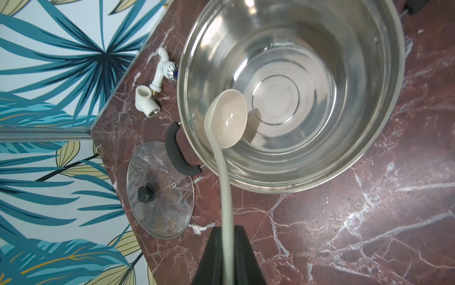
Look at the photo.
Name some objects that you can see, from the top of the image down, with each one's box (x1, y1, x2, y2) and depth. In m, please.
1. stainless steel pot: [177, 0, 405, 193], 0.269 m
2. white plastic faucet: [150, 47, 177, 95], 0.365 m
3. white plastic pipe elbow: [135, 85, 160, 118], 0.384 m
4. glass pot lid: [127, 141, 194, 239], 0.429 m

